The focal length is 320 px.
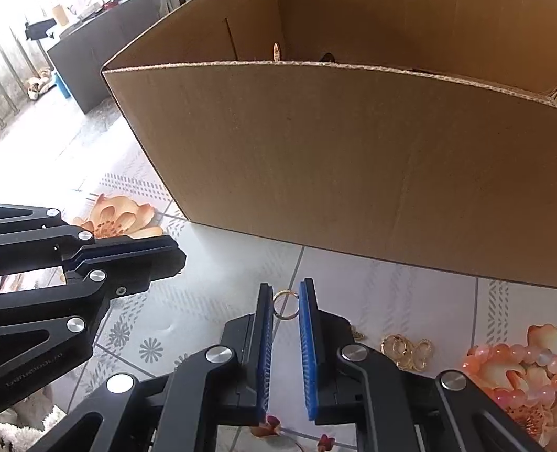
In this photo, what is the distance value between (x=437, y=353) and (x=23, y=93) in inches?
102.93

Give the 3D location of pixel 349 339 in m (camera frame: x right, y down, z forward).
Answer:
(0.021, 0.033, 0.088)

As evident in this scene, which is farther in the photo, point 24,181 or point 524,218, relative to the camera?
point 24,181

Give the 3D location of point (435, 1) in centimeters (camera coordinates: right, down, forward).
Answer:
(13.1, -18.8, 19.7)

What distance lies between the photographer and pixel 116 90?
0.114 metres

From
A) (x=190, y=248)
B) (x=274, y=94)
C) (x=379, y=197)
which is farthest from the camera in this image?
(x=190, y=248)

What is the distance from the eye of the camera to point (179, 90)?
10.3cm

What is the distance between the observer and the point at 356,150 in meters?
0.102

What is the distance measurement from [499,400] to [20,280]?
1.040ft

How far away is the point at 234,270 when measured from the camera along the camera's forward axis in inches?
6.94

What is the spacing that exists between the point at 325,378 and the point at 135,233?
17.1 centimetres

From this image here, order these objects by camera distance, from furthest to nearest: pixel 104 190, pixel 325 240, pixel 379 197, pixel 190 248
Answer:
pixel 104 190 → pixel 190 248 → pixel 325 240 → pixel 379 197

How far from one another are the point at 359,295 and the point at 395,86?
0.108 m

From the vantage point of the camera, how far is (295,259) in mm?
173

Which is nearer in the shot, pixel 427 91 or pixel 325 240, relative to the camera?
pixel 427 91

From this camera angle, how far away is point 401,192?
113mm

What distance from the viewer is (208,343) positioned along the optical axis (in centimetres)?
15.4

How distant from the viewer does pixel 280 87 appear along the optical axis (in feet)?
0.293

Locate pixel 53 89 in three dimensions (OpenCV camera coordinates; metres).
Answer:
(-1.523, -0.905, 1.637)

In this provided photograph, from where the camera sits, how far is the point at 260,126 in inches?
4.23

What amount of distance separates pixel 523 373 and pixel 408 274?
8.5 cm

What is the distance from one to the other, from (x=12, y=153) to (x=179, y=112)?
74.02 inches

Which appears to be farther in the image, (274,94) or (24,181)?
(24,181)
